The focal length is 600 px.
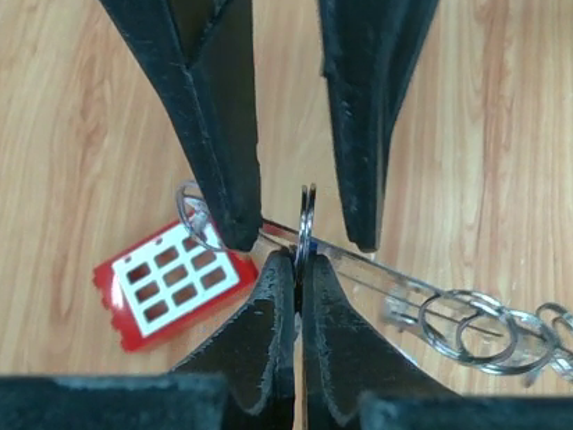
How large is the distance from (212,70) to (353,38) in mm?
30

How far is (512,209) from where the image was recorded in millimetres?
400

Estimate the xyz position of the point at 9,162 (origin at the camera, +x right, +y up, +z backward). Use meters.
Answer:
(-0.220, 0.042, -0.482)

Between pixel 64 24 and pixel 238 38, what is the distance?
1.356 ft

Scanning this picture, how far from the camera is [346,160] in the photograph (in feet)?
0.383

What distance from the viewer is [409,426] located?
33 mm

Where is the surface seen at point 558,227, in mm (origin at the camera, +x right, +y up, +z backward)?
(180, -8, -392)

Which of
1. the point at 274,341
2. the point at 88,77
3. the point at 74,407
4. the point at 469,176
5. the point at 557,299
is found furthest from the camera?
the point at 88,77

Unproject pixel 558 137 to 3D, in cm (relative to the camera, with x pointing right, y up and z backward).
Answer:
(18.6, 5.4, -40.4)

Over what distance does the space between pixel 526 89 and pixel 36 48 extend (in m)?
0.388

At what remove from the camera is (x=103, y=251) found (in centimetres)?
45.1

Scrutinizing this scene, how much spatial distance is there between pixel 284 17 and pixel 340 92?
376mm

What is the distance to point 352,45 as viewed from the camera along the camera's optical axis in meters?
0.103

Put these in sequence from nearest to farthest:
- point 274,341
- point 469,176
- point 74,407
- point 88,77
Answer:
1. point 74,407
2. point 274,341
3. point 469,176
4. point 88,77

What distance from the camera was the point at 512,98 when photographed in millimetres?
414

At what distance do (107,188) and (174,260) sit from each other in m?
0.099

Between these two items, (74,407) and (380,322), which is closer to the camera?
(74,407)

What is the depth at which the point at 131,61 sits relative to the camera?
0.478 m

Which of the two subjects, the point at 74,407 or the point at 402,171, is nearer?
the point at 74,407

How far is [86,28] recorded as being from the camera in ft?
1.616

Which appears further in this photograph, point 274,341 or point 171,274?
point 171,274

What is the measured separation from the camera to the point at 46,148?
0.477 metres

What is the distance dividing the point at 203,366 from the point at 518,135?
1.234ft
